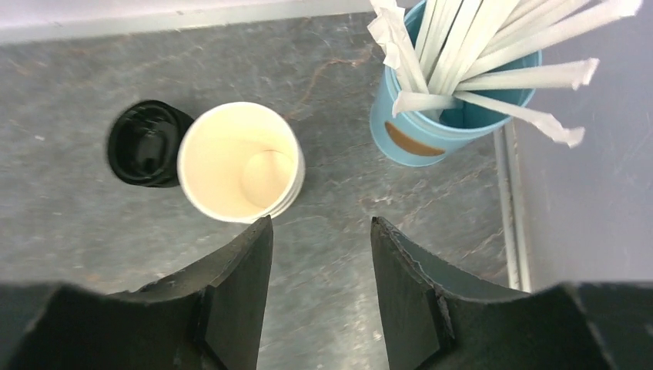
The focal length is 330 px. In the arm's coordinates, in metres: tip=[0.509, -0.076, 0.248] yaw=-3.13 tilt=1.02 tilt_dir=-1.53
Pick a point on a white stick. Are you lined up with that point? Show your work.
White stick: pixel (567, 136)
Spot straight below the gripper: (332, 228)
Error right in the image ~ 0.127 m
Error up in the image ~ 0.046 m
Image right, in the arm's axes = (cos(yaw), sin(yaw)) = (cos(-3.13), sin(-3.13)) = (-1.000, -0.012)
Image up, in the arm's axes = (-sin(yaw), cos(yaw)) = (0.012, -1.000)
Move = error right * image right + error up * image up = 0.127 * (-1.000, -0.012) + 0.046 * (0.012, -1.000) = (-0.126, -0.048) m
Target = tip + move = (0.509, -0.076) + (-0.126, -0.048) = (0.383, -0.124) m
Distance to move = sqrt((-0.126)**2 + (-0.048)**2) = 0.135 m
Lined up (within 0.02 m)? 0.135 >= 0.02, so no
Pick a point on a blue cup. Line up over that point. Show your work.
Blue cup: pixel (416, 140)
Spot straight below the gripper: (332, 228)
Error right in the image ~ 0.072 m
Error up in the image ~ 0.071 m
Image right, in the arm's axes = (cos(yaw), sin(yaw)) = (cos(-3.13), sin(-3.13)) = (-1.000, -0.012)
Image up, in the arm's axes = (-sin(yaw), cos(yaw)) = (0.012, -1.000)
Move = error right * image right + error up * image up = 0.072 * (-1.000, -0.012) + 0.071 * (0.012, -1.000) = (-0.071, -0.072) m
Target = tip + move = (0.509, -0.076) + (-0.071, -0.072) = (0.438, -0.148) m
Distance to move = sqrt((-0.071)**2 + (-0.072)**2) = 0.101 m
Already lined up (within 0.02 m)? 0.101 >= 0.02, so no
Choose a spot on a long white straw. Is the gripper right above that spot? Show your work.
Long white straw: pixel (556, 76)
Spot straight below the gripper: (332, 228)
Error right in the image ~ 0.138 m
Error up in the image ~ 0.087 m
Image right, in the arm's axes = (cos(yaw), sin(yaw)) = (cos(-3.13), sin(-3.13)) = (-1.000, -0.012)
Image up, in the arm's axes = (-sin(yaw), cos(yaw)) = (0.012, -1.000)
Move = error right * image right + error up * image up = 0.138 * (-1.000, -0.012) + 0.087 * (0.012, -1.000) = (-0.137, -0.089) m
Target = tip + move = (0.509, -0.076) + (-0.137, -0.089) = (0.372, -0.165) m
Distance to move = sqrt((-0.137)**2 + (-0.089)**2) = 0.163 m
Lined up (within 0.02 m)? 0.163 >= 0.02, so no
